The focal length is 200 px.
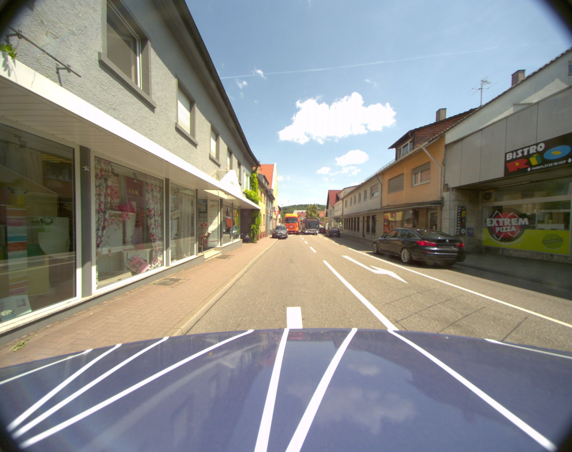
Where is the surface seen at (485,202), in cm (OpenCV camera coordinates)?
(1046, -137, 1059)

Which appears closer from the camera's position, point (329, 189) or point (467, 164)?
point (467, 164)

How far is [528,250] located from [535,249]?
0.23m

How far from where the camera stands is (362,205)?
25.7 m

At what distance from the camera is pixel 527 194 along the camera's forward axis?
35.7 ft

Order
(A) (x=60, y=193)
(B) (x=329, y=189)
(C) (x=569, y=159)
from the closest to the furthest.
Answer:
(C) (x=569, y=159) < (A) (x=60, y=193) < (B) (x=329, y=189)

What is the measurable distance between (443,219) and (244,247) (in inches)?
501

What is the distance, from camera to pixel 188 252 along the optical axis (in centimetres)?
707

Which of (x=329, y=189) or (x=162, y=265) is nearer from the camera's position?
(x=162, y=265)

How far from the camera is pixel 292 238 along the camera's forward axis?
26.4 m

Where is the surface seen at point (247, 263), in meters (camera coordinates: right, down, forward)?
(-1.72, 1.51, 8.59)

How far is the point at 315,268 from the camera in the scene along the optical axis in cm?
790

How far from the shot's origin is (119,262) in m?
4.62

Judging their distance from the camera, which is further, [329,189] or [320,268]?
[329,189]

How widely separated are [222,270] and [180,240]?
1755 mm

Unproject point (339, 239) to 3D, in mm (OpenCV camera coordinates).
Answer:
(6608, 1390, 25508)

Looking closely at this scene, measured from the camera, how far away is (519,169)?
7.83 m

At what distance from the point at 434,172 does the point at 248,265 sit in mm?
12373

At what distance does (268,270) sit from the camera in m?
7.73

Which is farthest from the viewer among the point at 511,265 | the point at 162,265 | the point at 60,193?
the point at 60,193

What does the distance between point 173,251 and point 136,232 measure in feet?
4.88

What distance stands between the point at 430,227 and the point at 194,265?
16.9 metres

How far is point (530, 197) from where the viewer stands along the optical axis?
10.9 m
